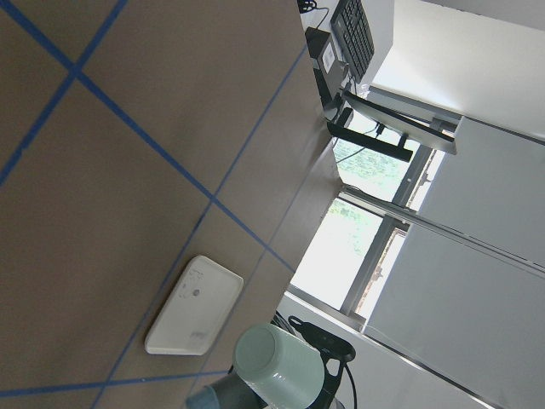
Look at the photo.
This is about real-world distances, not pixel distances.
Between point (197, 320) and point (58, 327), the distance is 369 mm.
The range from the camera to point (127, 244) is 621 mm.
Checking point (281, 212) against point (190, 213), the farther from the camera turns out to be point (281, 212).
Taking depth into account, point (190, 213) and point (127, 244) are 140 mm apart.
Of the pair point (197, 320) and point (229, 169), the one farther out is point (197, 320).
